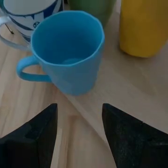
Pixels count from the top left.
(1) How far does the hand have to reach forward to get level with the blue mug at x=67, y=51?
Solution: Still 15.0 centimeters.
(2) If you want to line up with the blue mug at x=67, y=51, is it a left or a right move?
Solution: Should be left.
